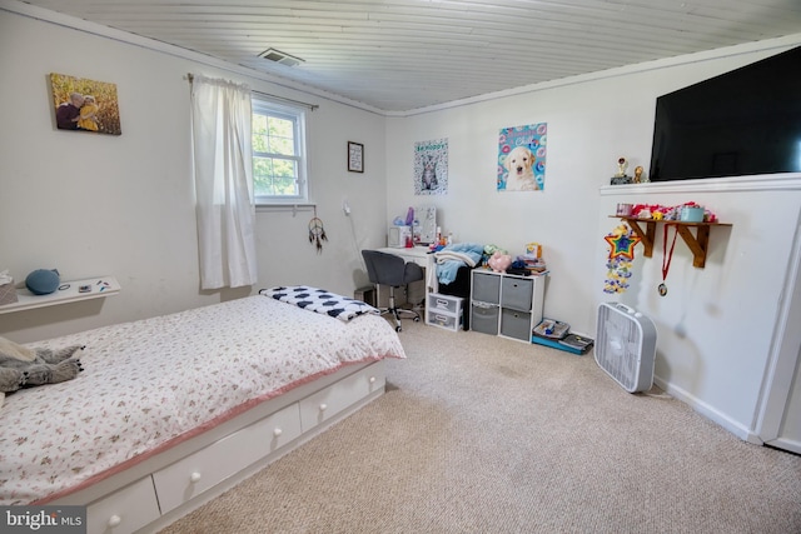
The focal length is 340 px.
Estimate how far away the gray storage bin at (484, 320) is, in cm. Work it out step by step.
Opposite edges: (484, 303), (484, 333)
Physical size ≈ 30.3 cm
Apparent size = 333 - 303 = 30 px
Distance = focal length · physical size / apparent size = 340 · 30.3 / 30 = 343.4 cm
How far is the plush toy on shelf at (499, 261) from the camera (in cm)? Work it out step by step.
Opposite edges: (487, 261), (512, 261)
Physical size ≈ 24.0 cm
Apparent size = 512 - 487 = 25 px
Distance = focal length · physical size / apparent size = 340 · 24.0 / 25 = 326.4 cm
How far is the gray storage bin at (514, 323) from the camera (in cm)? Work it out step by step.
Opposite edges: (516, 310), (516, 339)
Physical size ≈ 27.6 cm
Apparent size = 339 - 310 = 29 px
Distance = focal length · physical size / apparent size = 340 · 27.6 / 29 = 323.6 cm
